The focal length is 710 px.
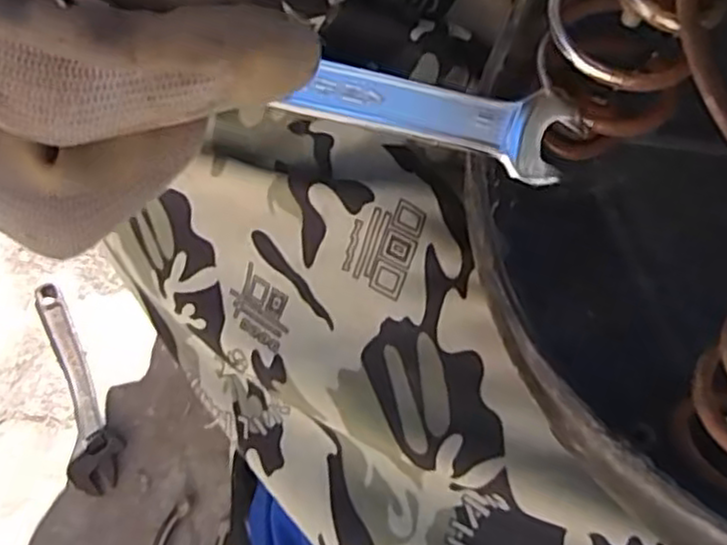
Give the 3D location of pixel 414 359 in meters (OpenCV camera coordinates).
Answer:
(0.015, 0.027, 0.215)

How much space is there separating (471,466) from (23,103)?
0.465 ft

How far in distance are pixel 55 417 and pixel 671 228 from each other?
1.832 ft

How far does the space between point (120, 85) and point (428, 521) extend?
0.502 ft

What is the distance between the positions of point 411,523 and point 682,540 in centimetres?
8.4

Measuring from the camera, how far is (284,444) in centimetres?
24.7

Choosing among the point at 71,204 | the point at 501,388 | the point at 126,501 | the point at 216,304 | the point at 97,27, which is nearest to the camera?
the point at 97,27

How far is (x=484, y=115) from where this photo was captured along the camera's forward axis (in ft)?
0.592

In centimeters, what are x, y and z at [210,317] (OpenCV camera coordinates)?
(-5.2, 1.5, 23.7)

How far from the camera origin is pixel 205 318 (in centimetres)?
23.8

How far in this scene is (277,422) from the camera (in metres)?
0.251

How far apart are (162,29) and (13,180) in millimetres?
43

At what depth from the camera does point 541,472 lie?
0.191 meters

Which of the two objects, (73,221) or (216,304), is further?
(216,304)

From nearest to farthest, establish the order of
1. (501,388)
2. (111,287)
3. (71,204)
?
(71,204)
(501,388)
(111,287)

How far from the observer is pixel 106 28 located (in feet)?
0.401

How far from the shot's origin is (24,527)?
1.913ft

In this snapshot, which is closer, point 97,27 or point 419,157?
point 97,27

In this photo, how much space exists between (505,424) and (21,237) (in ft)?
0.439

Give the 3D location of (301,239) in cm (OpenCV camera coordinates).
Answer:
(-2.0, -1.0, 22.3)

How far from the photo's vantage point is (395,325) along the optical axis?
217mm

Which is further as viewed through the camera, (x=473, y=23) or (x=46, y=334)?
(x=46, y=334)

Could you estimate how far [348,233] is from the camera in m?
0.218
